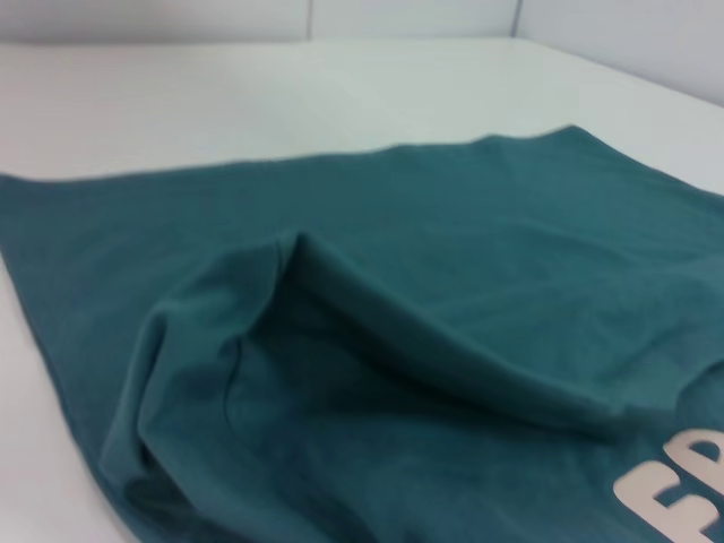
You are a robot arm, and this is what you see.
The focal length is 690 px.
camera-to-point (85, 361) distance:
30.5 cm
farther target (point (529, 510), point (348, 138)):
point (348, 138)
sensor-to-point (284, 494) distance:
24.7 cm
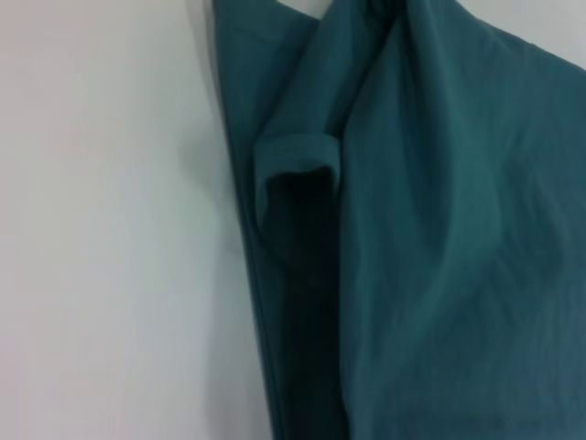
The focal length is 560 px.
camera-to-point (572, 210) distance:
34.5 cm
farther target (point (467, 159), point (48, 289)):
point (467, 159)
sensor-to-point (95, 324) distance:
17.0 cm
